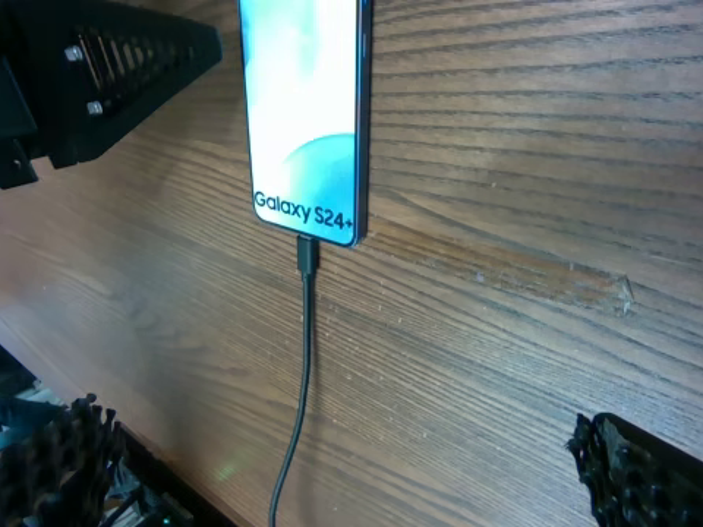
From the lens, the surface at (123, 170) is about 36.6 centimetres away.
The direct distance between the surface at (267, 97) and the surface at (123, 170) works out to 18.0 centimetres.
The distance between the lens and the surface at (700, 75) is 14.4 centimetres.
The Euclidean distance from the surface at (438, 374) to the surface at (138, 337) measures 31.9 centimetres.
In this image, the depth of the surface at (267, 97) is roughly 24.4 centimetres.
